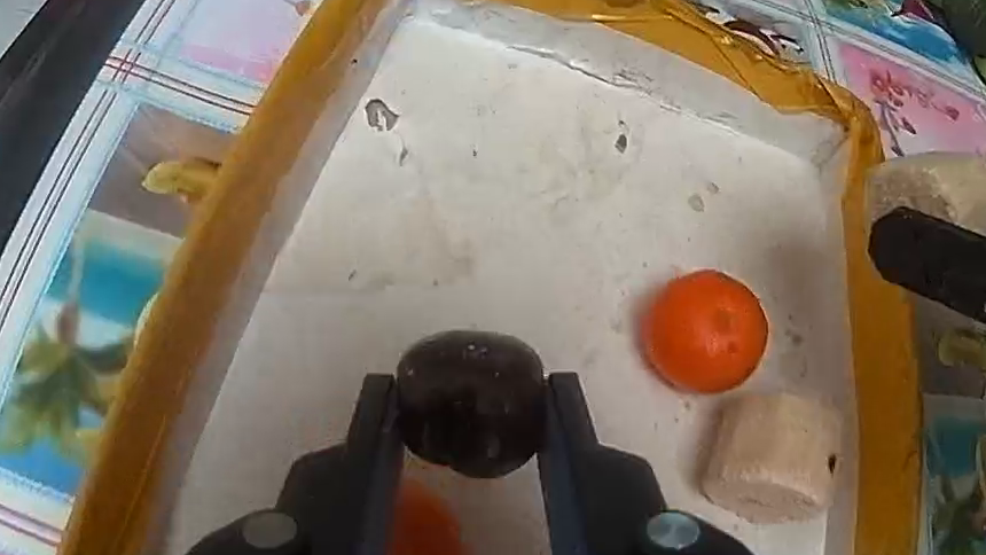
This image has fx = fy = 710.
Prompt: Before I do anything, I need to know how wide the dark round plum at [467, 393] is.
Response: Roughly 2.4 centimeters.

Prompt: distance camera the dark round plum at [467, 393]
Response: It's about 10.9 centimeters away.

